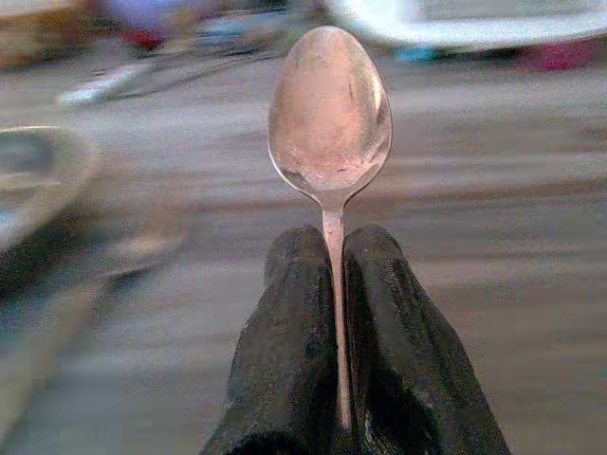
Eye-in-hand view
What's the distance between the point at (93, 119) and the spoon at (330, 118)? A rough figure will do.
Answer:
20 centimeters
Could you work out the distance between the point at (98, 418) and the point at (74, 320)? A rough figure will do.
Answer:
4 centimeters
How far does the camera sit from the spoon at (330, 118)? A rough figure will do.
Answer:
13 centimeters
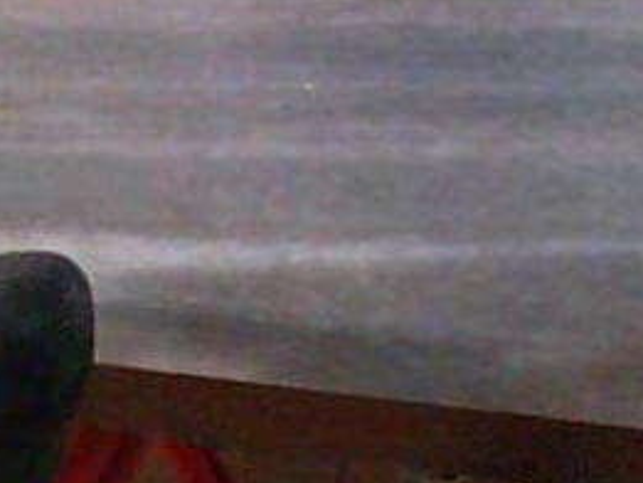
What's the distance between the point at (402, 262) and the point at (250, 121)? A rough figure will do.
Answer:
4 centimeters
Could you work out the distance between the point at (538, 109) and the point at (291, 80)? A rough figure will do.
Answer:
4 centimeters
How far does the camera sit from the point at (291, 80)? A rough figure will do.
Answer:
17 centimeters
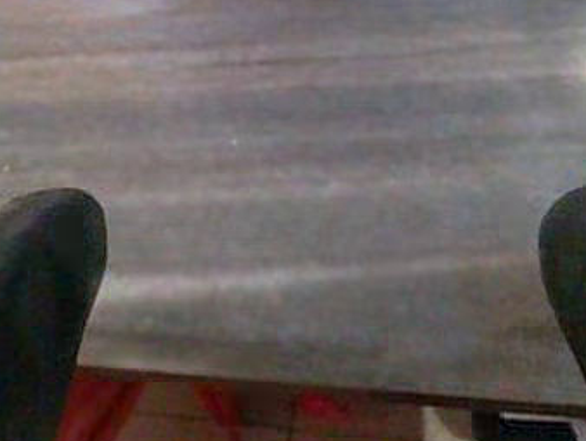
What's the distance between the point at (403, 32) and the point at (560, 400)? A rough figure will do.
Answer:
10 centimeters
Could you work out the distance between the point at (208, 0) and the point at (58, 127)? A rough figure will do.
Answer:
6 centimeters
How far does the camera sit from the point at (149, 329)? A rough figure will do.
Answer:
13 centimeters
